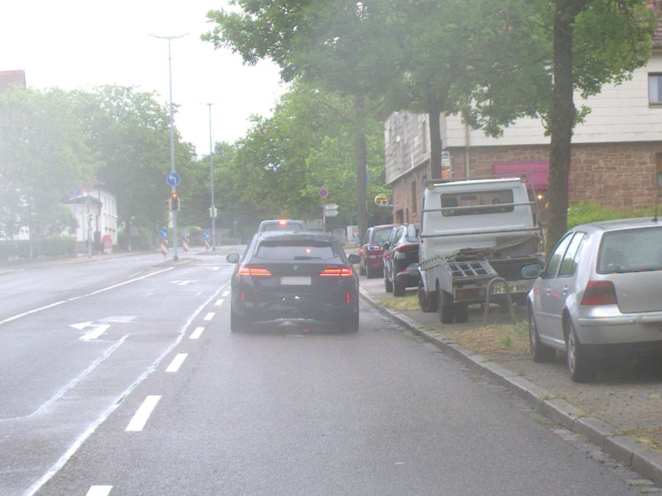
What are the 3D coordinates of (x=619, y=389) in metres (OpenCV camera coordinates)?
(2.51, 1.23, 16.26)

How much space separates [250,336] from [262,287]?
0.70 m

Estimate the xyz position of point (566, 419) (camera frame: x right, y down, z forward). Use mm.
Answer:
(1875, 1359, 14896)

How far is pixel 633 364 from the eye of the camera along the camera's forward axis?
16.5m

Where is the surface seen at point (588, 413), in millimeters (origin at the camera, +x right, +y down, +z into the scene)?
(2013, 1289, 14619)

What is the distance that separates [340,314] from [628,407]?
12.1m

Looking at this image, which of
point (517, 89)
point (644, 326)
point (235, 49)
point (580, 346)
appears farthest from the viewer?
point (235, 49)

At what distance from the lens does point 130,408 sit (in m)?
15.6

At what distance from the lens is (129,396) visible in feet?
56.3

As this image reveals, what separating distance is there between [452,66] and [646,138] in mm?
27118

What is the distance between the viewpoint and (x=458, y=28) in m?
32.7

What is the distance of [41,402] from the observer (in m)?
16.6

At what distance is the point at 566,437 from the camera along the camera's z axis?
1356cm

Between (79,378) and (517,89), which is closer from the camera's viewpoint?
(79,378)

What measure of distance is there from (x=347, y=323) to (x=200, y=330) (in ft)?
7.09

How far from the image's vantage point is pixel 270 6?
35.3 meters

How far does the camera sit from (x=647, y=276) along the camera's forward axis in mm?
16260

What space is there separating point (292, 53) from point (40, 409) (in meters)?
20.8

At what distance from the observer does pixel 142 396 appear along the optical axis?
17.2m

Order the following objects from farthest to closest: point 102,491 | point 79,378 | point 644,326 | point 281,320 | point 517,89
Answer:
point 517,89 > point 281,320 > point 79,378 > point 644,326 > point 102,491

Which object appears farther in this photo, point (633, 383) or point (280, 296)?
point (280, 296)

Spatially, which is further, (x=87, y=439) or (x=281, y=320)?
(x=281, y=320)

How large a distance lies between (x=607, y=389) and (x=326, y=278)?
10.7 metres
